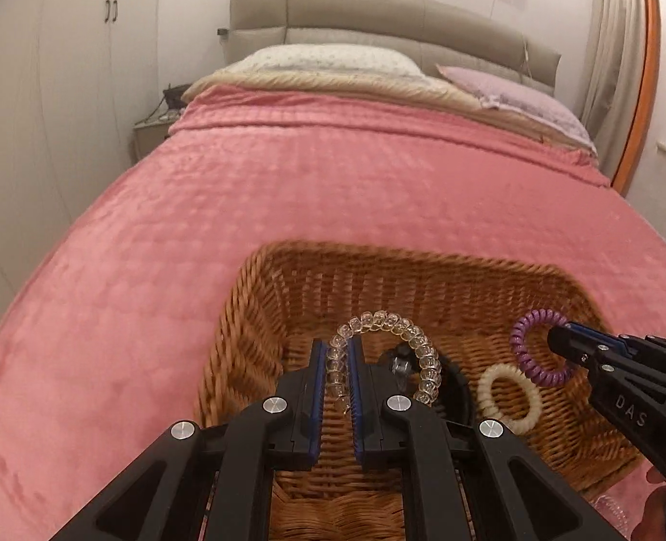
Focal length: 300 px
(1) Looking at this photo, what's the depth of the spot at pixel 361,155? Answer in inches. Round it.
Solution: ~21 inches
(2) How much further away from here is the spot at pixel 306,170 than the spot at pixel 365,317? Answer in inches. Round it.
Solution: ~13 inches
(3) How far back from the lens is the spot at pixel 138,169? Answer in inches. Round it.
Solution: ~18 inches
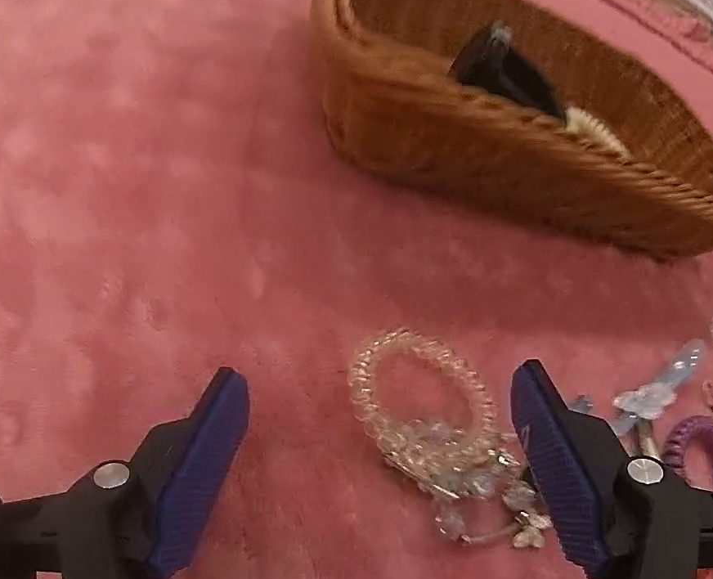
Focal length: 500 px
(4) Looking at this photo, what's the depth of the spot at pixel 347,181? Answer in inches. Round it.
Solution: ~8 inches
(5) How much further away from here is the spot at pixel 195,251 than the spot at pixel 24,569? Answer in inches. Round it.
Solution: ~4 inches
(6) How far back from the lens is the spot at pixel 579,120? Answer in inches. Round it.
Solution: ~11 inches
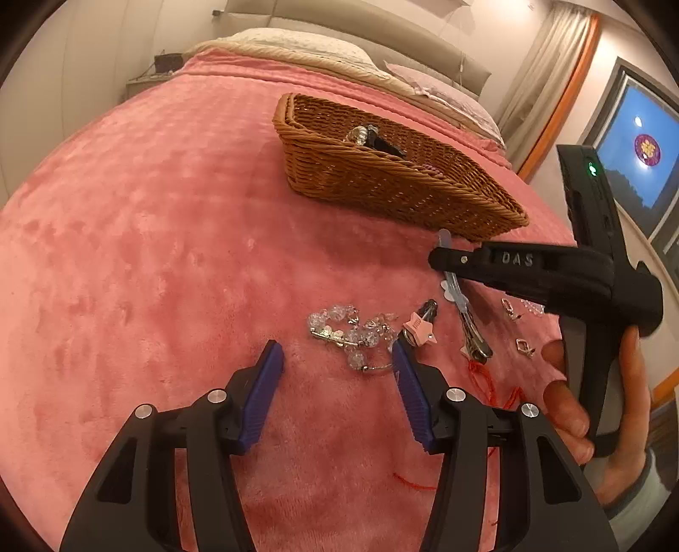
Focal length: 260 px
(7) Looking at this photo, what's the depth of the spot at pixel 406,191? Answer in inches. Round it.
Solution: ~8 inches
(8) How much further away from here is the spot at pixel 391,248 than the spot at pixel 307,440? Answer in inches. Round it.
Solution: ~4 inches
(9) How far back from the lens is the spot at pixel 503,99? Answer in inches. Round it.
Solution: ~62 inches
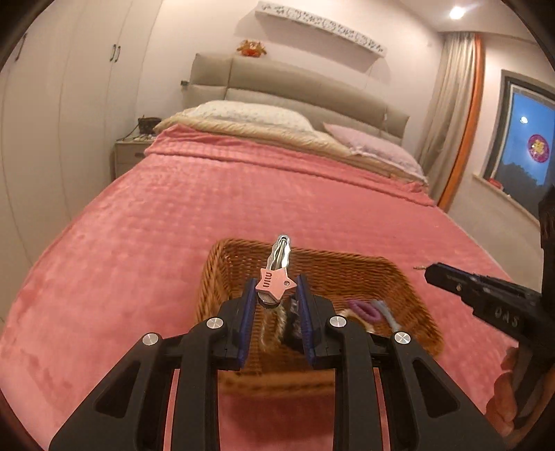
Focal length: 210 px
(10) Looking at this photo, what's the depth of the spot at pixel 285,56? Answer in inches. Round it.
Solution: ~52 inches
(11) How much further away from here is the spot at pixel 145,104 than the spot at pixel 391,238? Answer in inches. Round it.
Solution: ~31 inches
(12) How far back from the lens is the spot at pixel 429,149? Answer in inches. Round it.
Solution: ~67 inches
